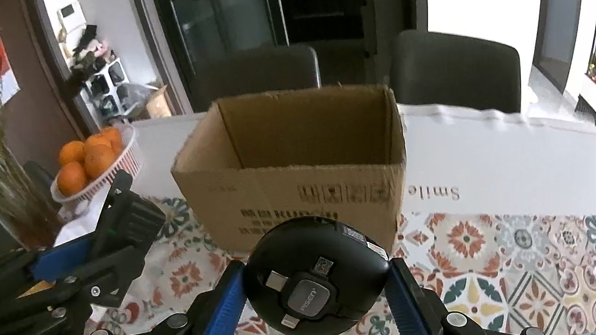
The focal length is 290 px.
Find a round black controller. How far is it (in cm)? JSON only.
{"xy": [314, 274], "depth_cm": 10.2}
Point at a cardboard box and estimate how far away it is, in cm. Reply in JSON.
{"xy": [265, 160], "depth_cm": 43.8}
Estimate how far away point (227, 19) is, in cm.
134.5
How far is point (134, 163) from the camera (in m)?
0.527
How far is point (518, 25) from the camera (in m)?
0.946
